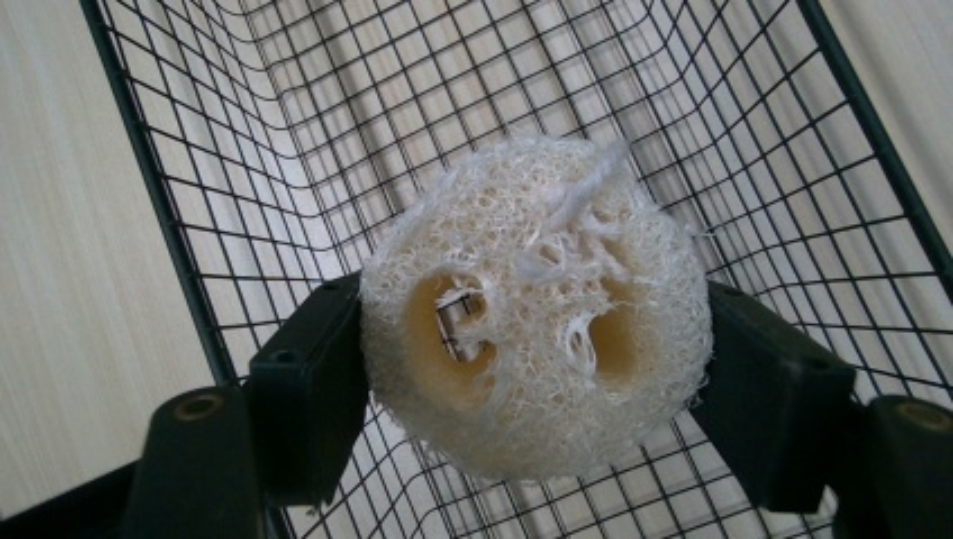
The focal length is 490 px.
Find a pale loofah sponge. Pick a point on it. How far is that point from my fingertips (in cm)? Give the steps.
Where the fingertips would meet: at (513, 307), depth ≈ 11.2 cm
Pale loofah sponge: at (533, 241), depth ≈ 7.1 cm
Ahead = object depth − fingertip depth = 7.1 − 11.2 = -4.1 cm
Right of the fingertips ≈ 0.0 cm
Down from the fingertips ≈ -1.3 cm
Total distance = √(ahead² + right² + down²) = √((-4.1)² + 0.0² + (-1.3)²) = 4.3 cm
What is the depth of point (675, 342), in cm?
7.7
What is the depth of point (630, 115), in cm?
17.7
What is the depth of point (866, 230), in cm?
11.3
